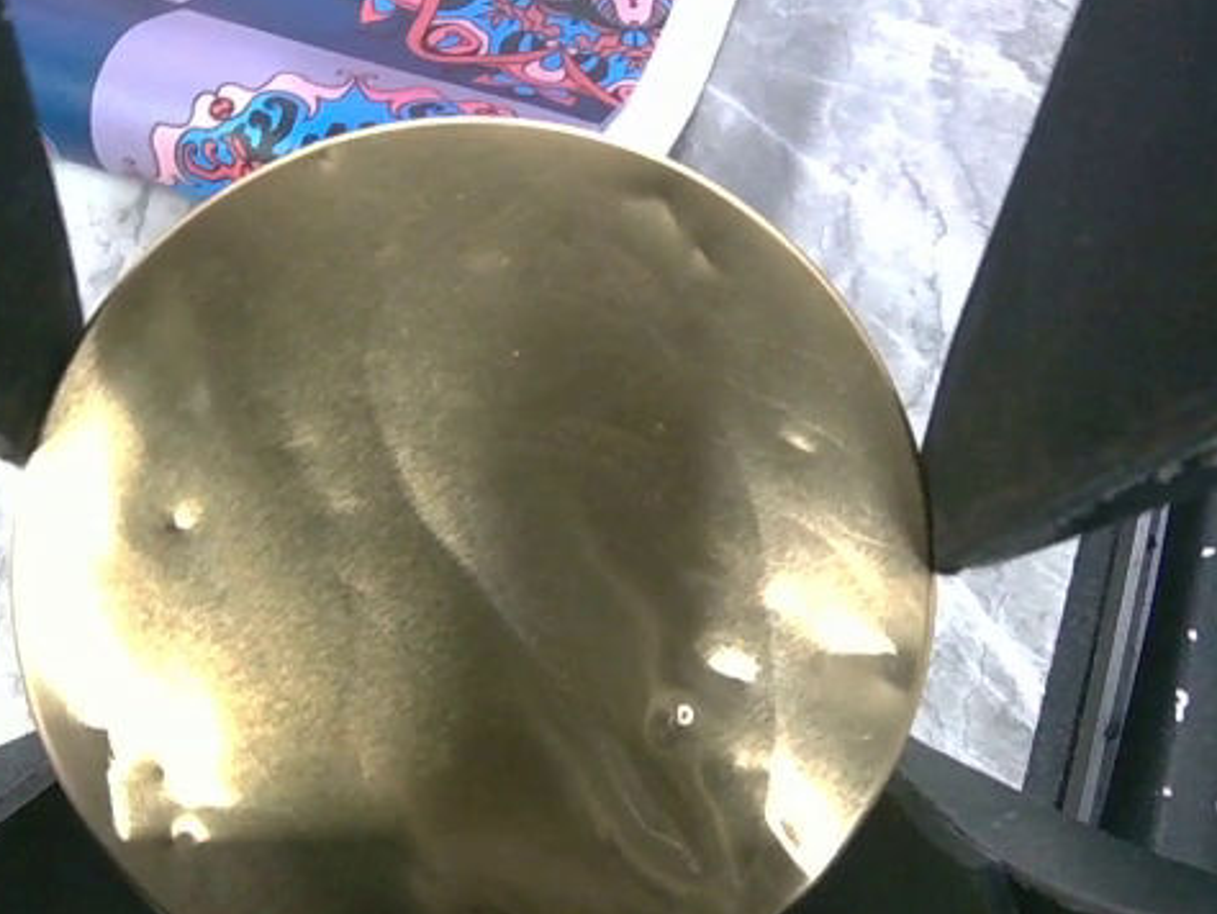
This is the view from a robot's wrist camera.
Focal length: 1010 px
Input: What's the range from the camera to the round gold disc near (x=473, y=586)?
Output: 8.7 cm.
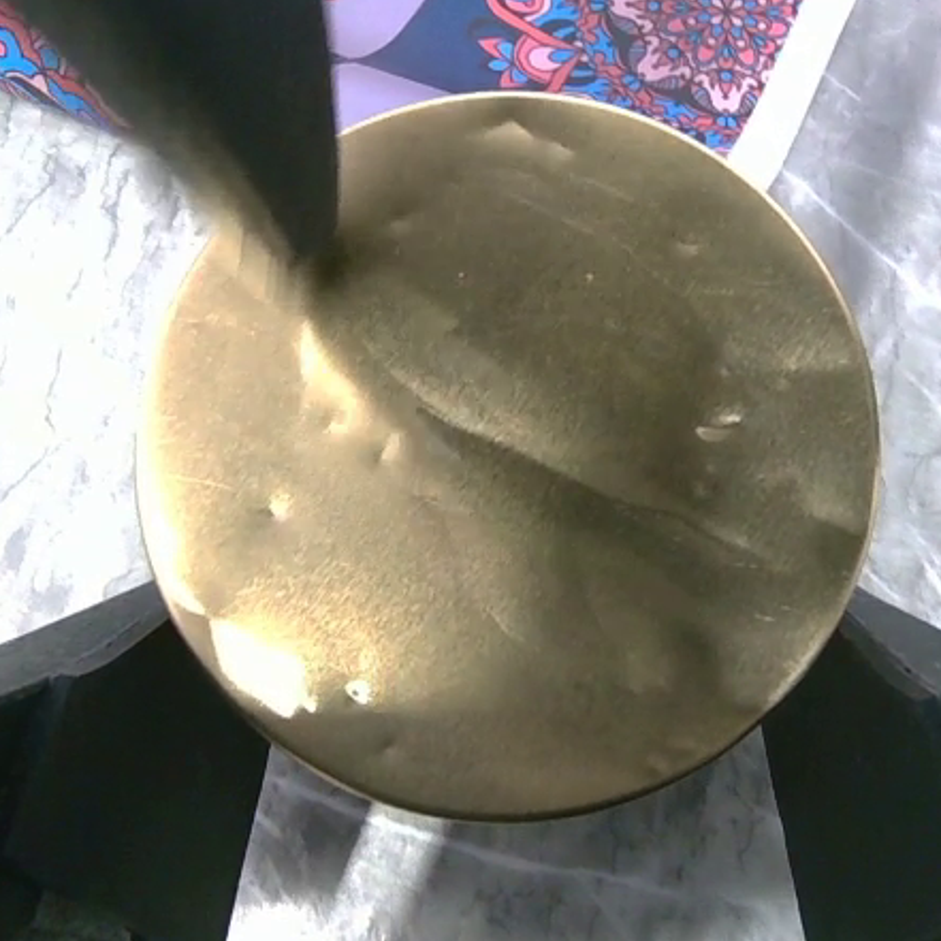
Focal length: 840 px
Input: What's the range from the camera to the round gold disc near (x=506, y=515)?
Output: 8.7 cm.
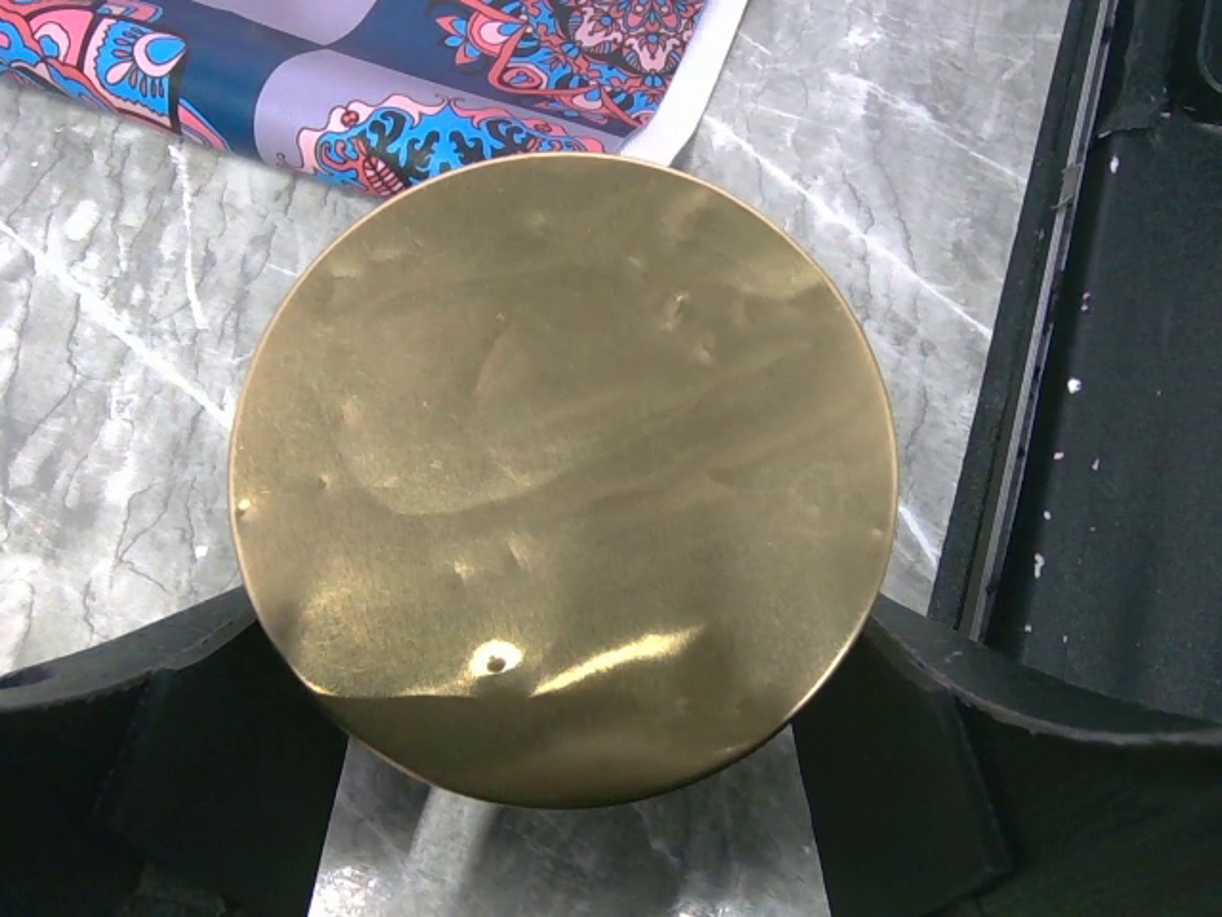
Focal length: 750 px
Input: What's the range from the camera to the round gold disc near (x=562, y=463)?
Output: 8.7 cm.
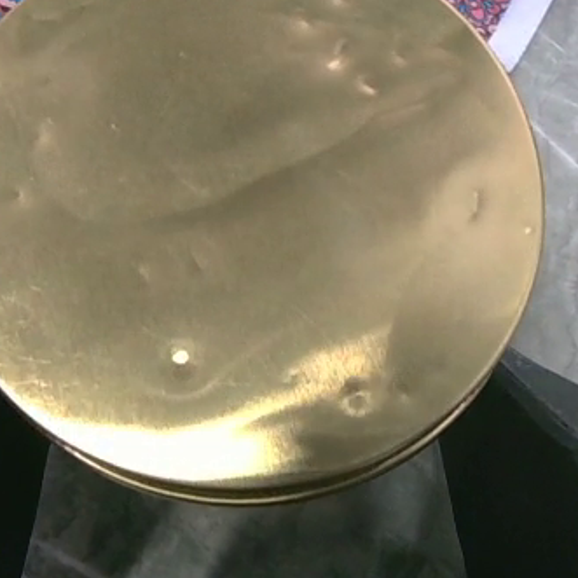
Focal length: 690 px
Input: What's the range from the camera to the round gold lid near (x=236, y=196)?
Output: 8.9 cm.
